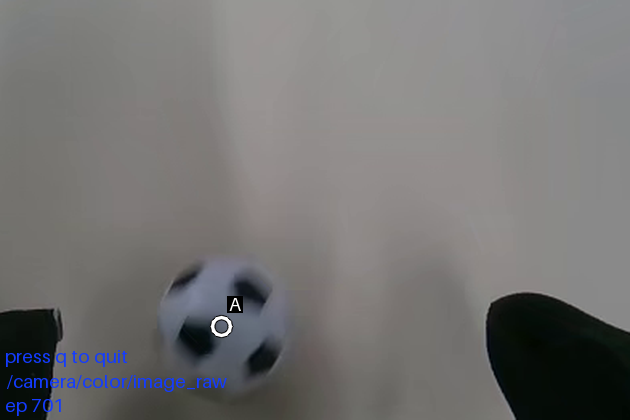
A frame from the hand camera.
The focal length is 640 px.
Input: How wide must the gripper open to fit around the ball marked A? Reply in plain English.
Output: About 0.9 inches.
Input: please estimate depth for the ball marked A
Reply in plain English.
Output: Close to 4.6 inches.
